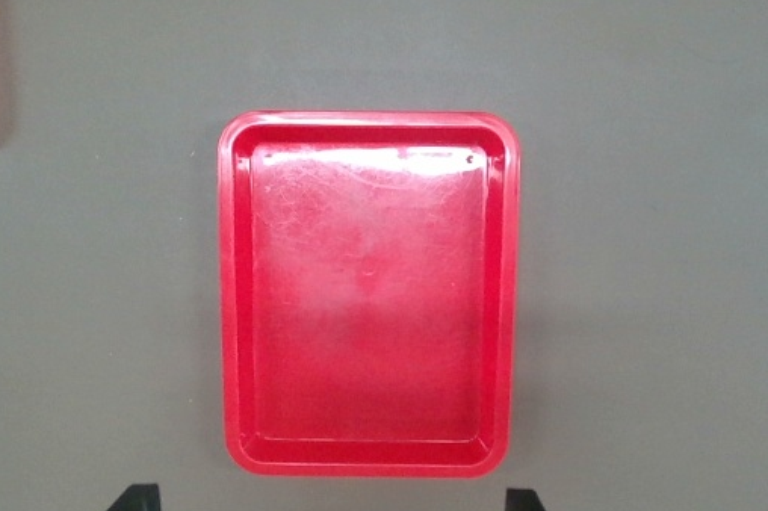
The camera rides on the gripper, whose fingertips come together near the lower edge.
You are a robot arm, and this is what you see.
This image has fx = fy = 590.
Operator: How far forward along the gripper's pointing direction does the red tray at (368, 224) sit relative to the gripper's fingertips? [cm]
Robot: approximately 39.3 centimeters
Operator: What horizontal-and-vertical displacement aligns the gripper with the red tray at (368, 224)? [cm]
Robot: right by 0.6 centimeters; up by 7.4 centimeters
